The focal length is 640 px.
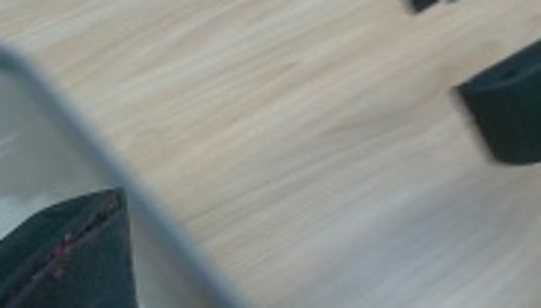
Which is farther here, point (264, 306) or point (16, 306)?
point (264, 306)

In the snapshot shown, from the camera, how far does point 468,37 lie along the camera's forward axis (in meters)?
0.415

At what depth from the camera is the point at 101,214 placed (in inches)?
3.66

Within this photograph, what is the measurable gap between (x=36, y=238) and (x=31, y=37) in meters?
0.368

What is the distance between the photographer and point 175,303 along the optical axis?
0.235 meters

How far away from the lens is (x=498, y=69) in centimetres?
12.9

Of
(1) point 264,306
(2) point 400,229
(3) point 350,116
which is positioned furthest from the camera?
(3) point 350,116

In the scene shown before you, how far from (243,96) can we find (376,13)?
11.9 cm

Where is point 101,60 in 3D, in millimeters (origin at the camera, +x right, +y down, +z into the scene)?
(-100, -55, 407)

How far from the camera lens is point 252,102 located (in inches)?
14.89

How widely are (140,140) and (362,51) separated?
0.148 m

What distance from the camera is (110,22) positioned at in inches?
17.03

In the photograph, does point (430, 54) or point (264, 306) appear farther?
point (430, 54)

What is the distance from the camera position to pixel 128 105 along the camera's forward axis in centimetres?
37.9

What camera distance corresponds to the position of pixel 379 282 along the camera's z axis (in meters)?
0.292

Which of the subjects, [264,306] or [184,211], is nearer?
[264,306]

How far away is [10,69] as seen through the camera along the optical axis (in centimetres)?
27.2

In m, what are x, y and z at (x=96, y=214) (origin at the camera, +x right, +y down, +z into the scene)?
(-0.024, 0.009, 0.092)

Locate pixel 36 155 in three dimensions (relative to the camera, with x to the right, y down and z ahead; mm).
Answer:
(-104, 1, 304)

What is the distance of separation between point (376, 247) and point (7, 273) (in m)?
0.247

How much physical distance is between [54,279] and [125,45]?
352 mm

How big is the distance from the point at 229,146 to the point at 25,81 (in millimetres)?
116

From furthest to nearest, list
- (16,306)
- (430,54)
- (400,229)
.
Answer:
1. (430,54)
2. (400,229)
3. (16,306)
